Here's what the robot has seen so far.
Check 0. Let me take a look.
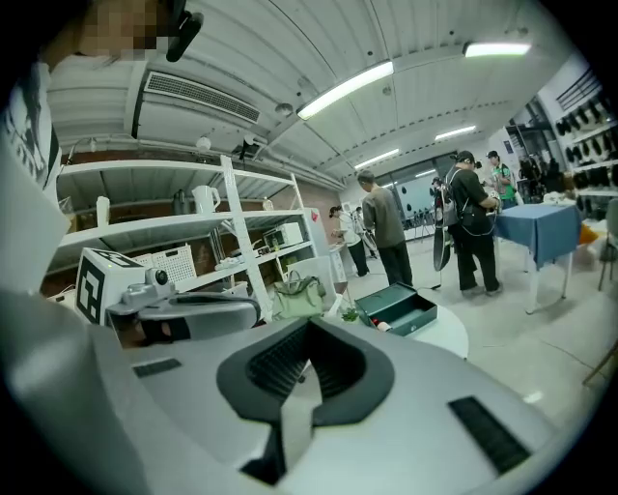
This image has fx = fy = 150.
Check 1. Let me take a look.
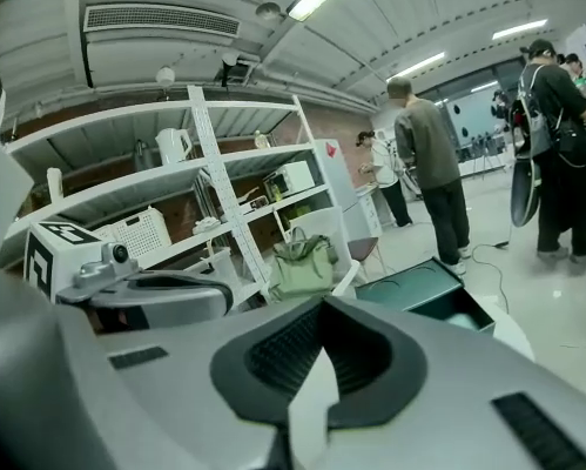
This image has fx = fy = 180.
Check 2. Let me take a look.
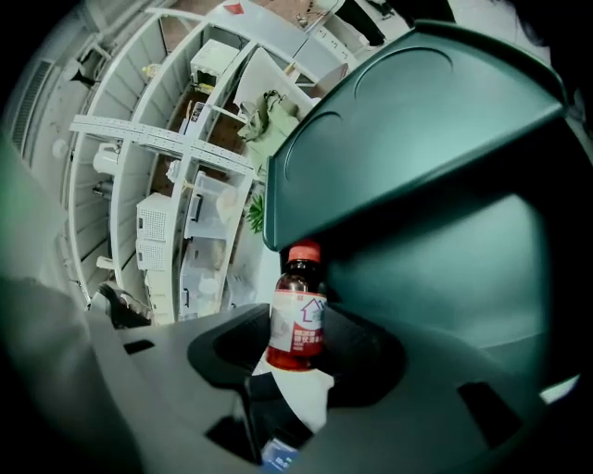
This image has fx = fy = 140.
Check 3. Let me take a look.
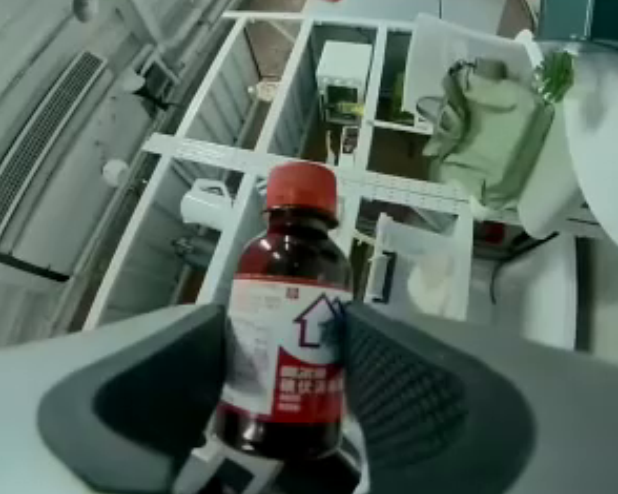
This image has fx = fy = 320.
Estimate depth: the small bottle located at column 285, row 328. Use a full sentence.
Relative to the camera, the small bottle located at column 285, row 328 sits at a depth of 0.4 feet.

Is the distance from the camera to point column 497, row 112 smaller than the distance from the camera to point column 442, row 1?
yes

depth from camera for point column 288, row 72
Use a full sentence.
Point column 288, row 72 lies at roughly 4.4 feet from the camera.

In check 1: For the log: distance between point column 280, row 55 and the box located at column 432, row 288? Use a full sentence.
The distance from point column 280, row 55 to the box located at column 432, row 288 is 9.3 feet.

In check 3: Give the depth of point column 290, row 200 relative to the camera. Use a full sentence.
The camera sees point column 290, row 200 at a depth of 0.4 feet.

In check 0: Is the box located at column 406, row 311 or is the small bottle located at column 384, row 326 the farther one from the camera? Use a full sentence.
Between the box located at column 406, row 311 and the small bottle located at column 384, row 326, the one lying at greater depth is the box.

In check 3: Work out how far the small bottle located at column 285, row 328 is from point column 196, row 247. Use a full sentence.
Taking depth into account, the small bottle located at column 285, row 328 and point column 196, row 247 are 4.0 feet apart.

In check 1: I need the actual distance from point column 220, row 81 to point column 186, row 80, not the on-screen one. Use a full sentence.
Measured point to point, point column 220, row 81 and point column 186, row 80 are 1.2 feet apart.

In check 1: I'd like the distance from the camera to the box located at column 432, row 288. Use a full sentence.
Measured from the camera, the box located at column 432, row 288 is 1.1 feet away.

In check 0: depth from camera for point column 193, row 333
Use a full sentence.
Point column 193, row 333 appears at a camera distance of 0.3 feet.

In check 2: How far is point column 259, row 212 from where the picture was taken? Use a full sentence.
The camera is separated from point column 259, row 212 by 0.6 feet.

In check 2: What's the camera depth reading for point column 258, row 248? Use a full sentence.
Looking through the camera, point column 258, row 248 is about 5.1 feet away.

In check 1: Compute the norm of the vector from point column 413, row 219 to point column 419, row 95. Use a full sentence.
The Euclidean distance from point column 413, row 219 to point column 419, row 95 measures 11.6 feet.

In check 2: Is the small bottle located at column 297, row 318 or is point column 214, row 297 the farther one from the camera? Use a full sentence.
Between the small bottle located at column 297, row 318 and point column 214, row 297, the object deeper in the scene is point column 214, row 297.

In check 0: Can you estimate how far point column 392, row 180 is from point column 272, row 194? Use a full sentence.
Measured point to point, point column 272, row 194 and point column 392, row 180 are 14.1 feet apart.

